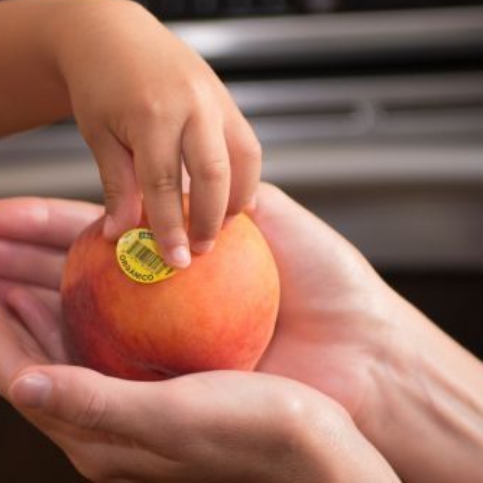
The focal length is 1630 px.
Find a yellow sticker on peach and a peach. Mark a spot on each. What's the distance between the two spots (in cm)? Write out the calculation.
Yellow sticker on peach: at (142, 258), depth ≈ 55.1 cm
Peach: at (171, 307), depth ≈ 55.3 cm
Difference across the image ≈ 1.9 cm
Depth difference = 55.3 - 55.1 = 0.2 cm
Total distance = sqrt(difference across the image^2 + depth difference^2) = sqrt(1.9^2 + 0.2^2) = 1.9 cm
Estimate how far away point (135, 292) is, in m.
0.56
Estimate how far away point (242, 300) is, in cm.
56.1
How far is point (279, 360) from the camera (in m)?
0.65
